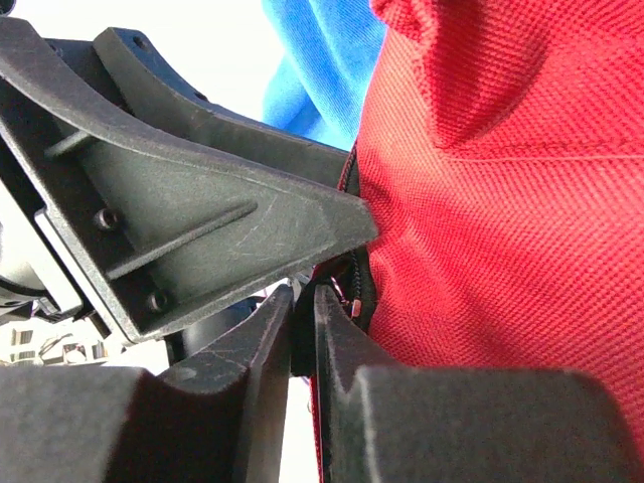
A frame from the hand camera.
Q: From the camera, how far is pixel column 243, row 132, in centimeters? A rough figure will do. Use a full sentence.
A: Seen from the camera, pixel column 243, row 132 lies at a depth of 16cm.
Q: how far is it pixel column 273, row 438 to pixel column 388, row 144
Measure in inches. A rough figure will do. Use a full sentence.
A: Between pixel column 273, row 438 and pixel column 388, row 144, the distance is 3in.
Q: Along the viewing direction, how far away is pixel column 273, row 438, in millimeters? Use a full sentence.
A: Pixel column 273, row 438 is at a depth of 97mm.
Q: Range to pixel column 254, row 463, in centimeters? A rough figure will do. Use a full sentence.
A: The estimated depth of pixel column 254, row 463 from the camera is 7cm.
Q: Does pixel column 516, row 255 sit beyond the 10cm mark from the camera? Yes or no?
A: No
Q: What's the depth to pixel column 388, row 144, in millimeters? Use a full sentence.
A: The estimated depth of pixel column 388, row 144 from the camera is 113mm.
